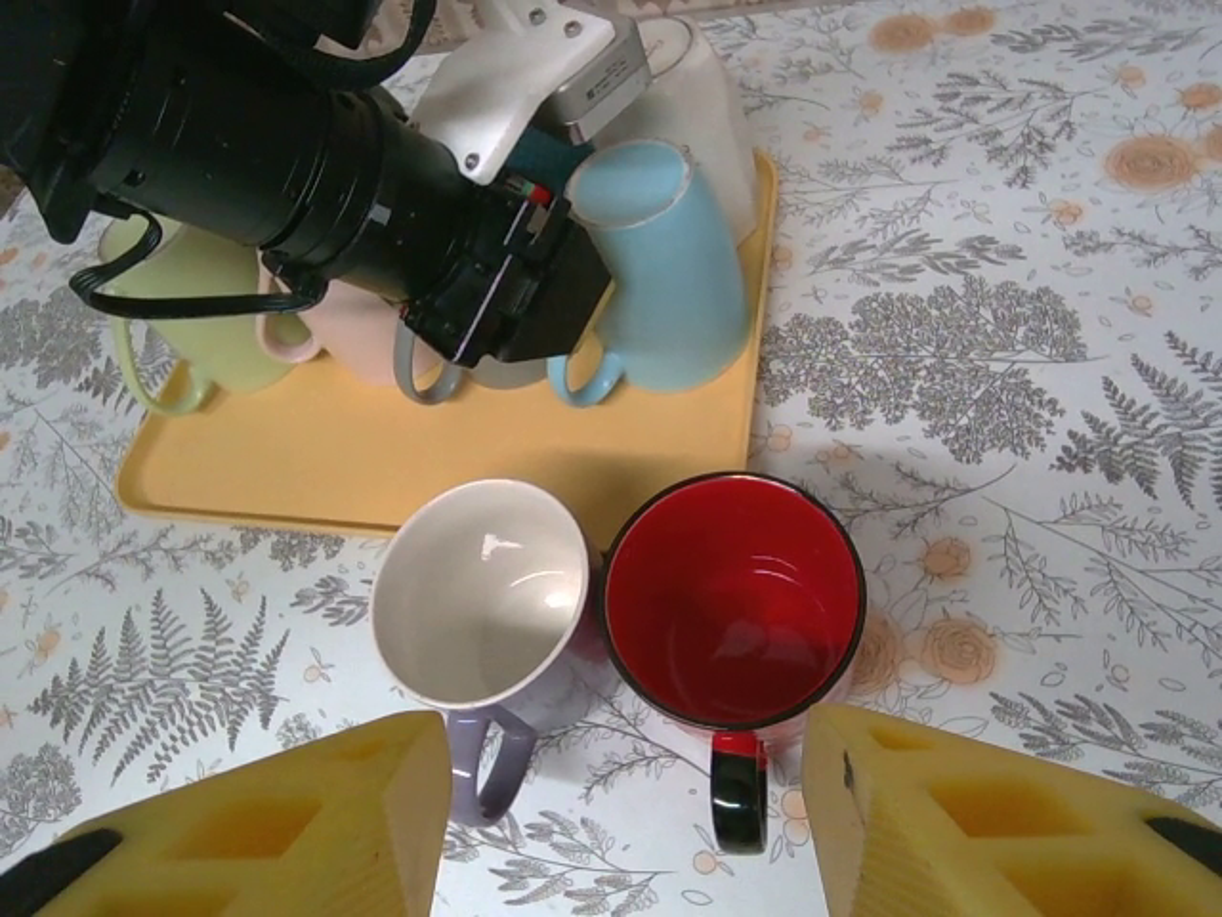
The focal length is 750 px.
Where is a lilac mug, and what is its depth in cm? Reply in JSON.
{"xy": [485, 625], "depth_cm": 33.2}
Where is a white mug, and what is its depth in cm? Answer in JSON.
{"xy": [690, 109], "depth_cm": 34.9}
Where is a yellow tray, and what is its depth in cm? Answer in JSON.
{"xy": [316, 453], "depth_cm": 43.3}
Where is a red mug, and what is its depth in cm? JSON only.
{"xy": [736, 581], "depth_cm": 32.6}
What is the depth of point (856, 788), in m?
0.075
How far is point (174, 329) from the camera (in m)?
0.418
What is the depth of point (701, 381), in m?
0.383
